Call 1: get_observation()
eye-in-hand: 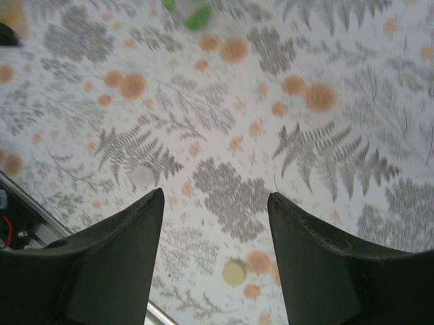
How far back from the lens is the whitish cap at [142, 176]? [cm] About 41 centimeters
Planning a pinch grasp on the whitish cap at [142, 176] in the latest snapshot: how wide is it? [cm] About 4 centimeters
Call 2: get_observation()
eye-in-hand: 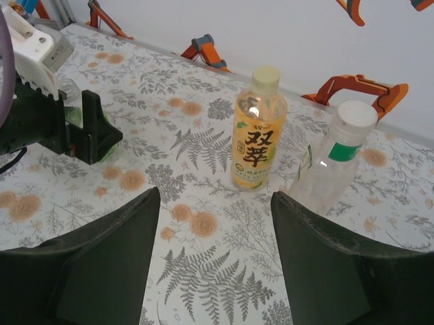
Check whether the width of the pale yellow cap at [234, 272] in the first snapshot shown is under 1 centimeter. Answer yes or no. No
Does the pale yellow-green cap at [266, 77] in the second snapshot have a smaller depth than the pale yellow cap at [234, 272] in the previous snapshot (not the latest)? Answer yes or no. Yes
